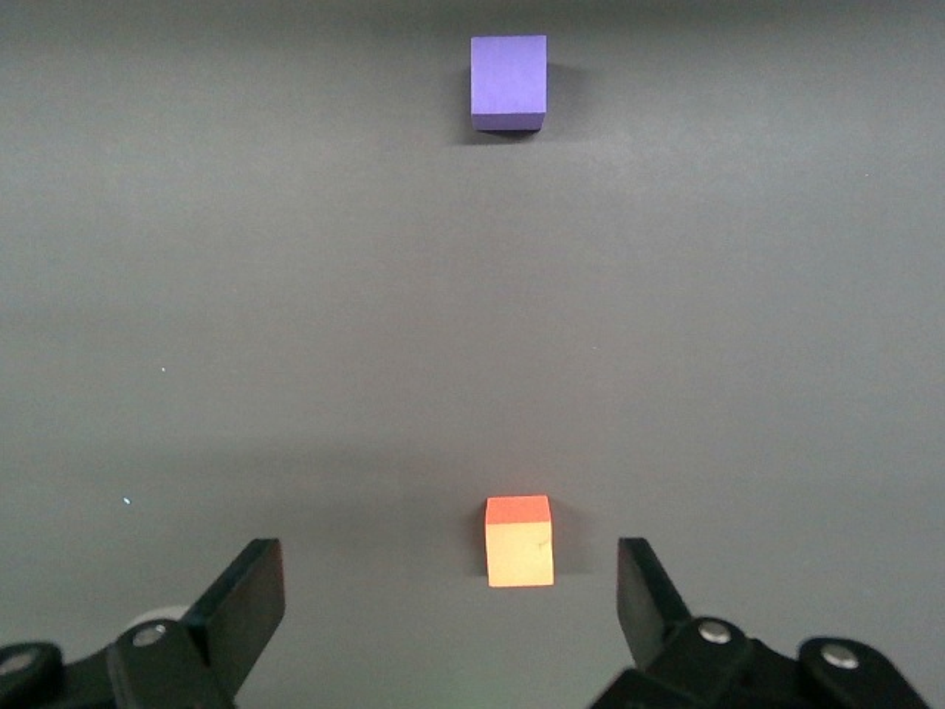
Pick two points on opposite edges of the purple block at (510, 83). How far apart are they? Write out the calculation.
Actual size ≈ 6.1 cm
Edge pixels: (471, 83), (545, 83)
Apparent size = 545 - 471 = 74 px
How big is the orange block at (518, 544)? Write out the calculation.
Actual size ≈ 8.3 cm
Edge pixels: (517, 496), (520, 586)
Apparent size = sqrt((520 - 517)^2 + (586 - 496)^2) = 90 px
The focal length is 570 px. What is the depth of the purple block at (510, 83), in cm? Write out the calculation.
Distance from the camera = focal length * actual size / apparent size = 570 * 6.1 / 74 = 47.0 cm
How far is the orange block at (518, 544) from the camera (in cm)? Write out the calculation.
Distance from the camera = focal length * actual size / apparent size = 570 * 8.3 / 90 = 52.6 cm
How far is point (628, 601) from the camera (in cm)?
13.7
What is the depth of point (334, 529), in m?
0.588
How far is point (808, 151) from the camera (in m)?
0.512
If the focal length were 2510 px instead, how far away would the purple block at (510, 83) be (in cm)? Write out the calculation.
Distance from the camera = focal length * actual size / apparent size = 2510 * 6.1 / 74 = 206.9 cm
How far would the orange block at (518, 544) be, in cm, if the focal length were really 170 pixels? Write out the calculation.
Distance from the camera = focal length * actual size / apparent size = 170 * 8.3 / 90 = 15.7 cm
